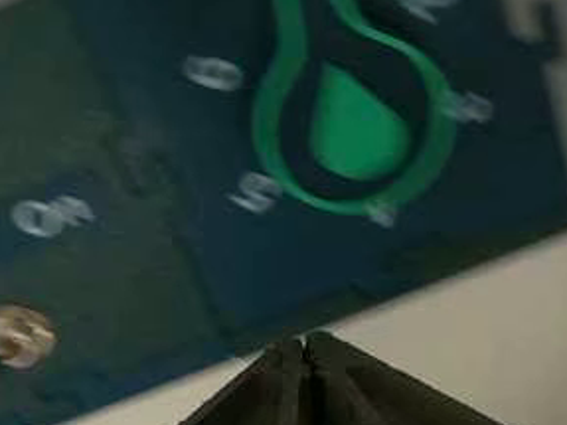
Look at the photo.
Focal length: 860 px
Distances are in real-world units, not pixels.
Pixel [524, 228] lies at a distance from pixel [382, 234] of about 38 mm.
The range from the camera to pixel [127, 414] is 331 mm.
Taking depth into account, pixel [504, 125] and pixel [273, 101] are 64 mm apart.
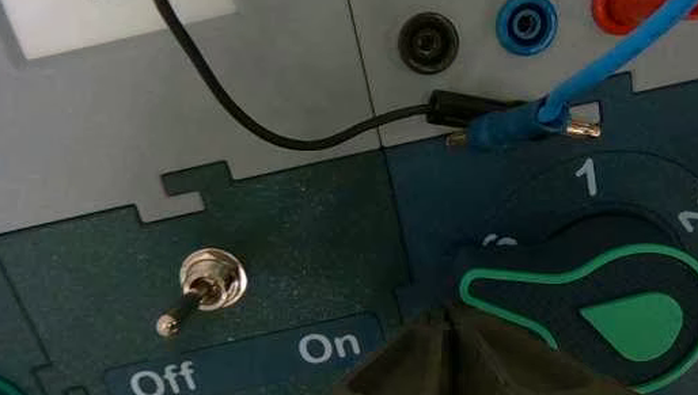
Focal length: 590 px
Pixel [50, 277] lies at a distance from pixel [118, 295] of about 17 mm.
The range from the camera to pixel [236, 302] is 157 mm.
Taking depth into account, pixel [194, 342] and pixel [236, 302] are 17 mm apart.
